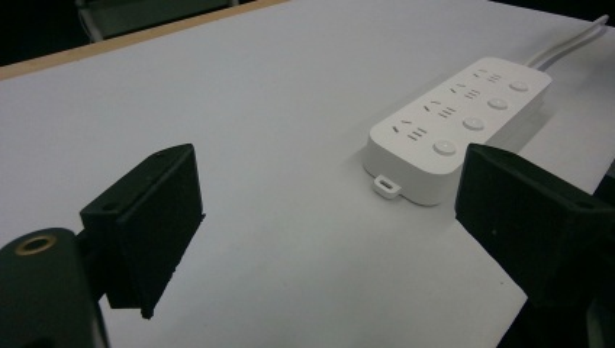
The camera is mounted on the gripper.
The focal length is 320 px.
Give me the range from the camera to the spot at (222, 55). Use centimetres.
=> 42 cm from the camera.
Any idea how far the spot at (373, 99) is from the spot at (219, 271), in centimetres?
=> They're about 24 cm apart.
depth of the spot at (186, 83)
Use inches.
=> About 15 in.
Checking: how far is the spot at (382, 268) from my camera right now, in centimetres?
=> I'd say 19 cm.
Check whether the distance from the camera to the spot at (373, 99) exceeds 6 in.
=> yes
